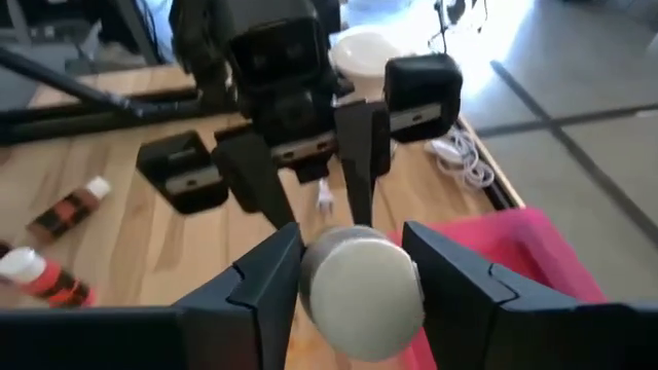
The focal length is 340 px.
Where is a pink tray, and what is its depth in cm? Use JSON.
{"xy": [512, 235], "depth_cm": 39.7}
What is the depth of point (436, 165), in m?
0.49
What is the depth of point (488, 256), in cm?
39.9
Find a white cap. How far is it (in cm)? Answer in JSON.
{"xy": [22, 262], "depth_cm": 30.7}
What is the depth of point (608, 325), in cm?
4.1
